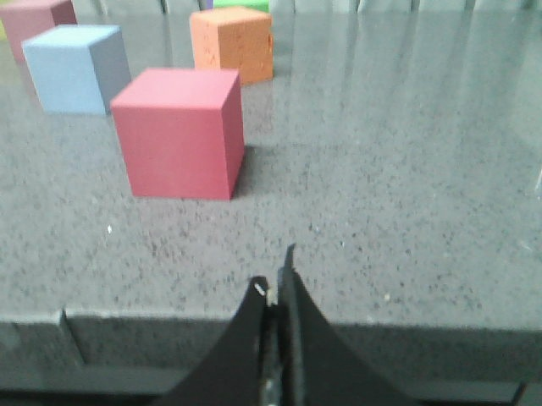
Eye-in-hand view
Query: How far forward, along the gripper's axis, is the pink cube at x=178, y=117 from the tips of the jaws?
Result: 5.1 in
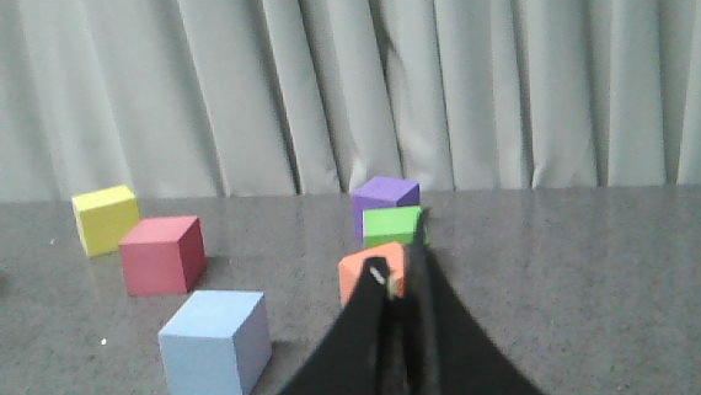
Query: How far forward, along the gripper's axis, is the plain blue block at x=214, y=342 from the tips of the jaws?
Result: 10.2 in
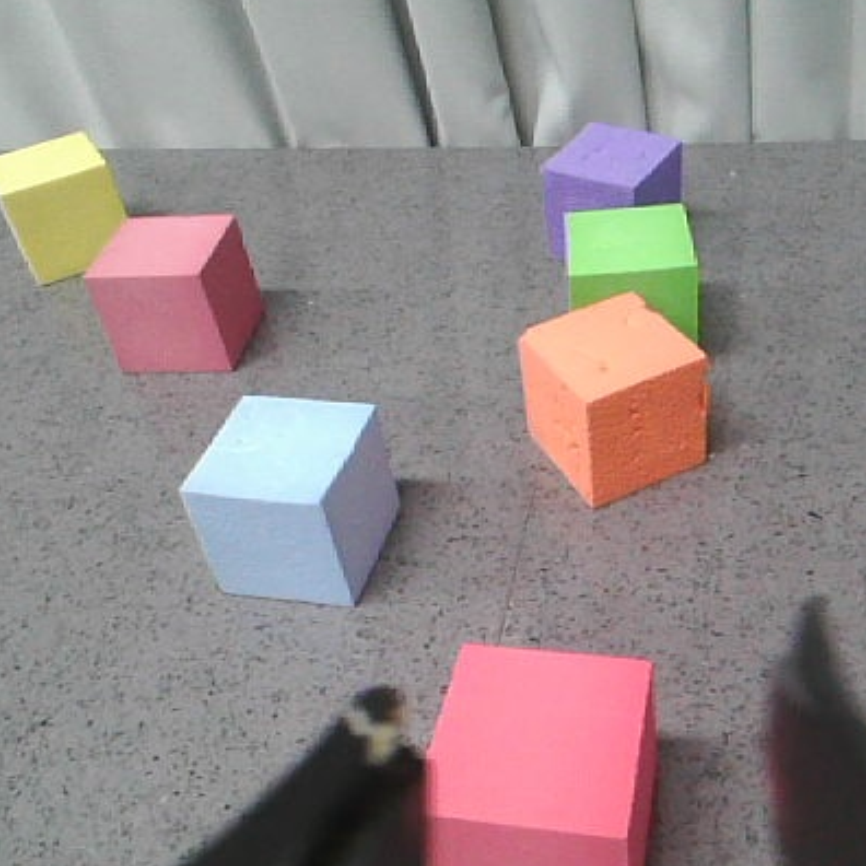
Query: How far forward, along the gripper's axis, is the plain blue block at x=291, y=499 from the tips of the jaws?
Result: 10.9 in
